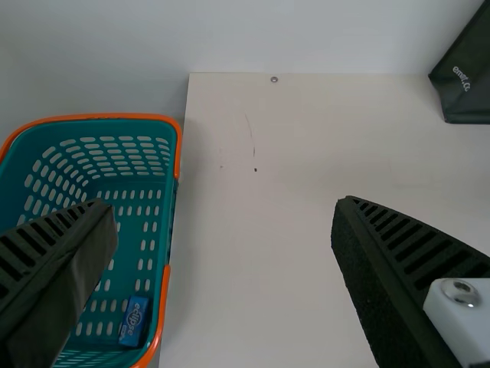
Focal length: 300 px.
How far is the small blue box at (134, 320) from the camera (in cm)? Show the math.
Physical size: about 3.8 cm
Opposite edges: (123, 318), (144, 323)
Size in pixels = sqrt((144 - 123)^2 + (323 - 318)^2) = 22 px
Depth = focal length * physical size / size in pixels = 300 * 3.8 / 22 = 51.8 cm
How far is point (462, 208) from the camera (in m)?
0.47
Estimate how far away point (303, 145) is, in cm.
52.4
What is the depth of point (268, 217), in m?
0.46
